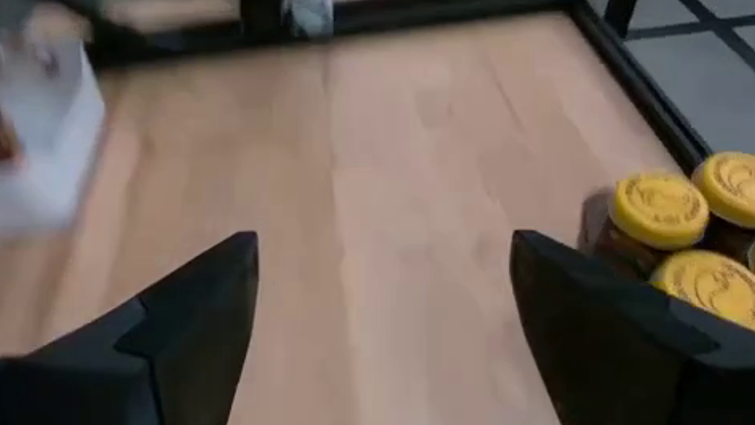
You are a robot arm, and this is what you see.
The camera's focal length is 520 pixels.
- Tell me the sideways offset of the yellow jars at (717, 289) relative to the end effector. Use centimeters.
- Roughly 17.4 centimeters to the right for the yellow jars at (717, 289).
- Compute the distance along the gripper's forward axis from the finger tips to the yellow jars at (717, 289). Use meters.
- 0.117 meters forward.
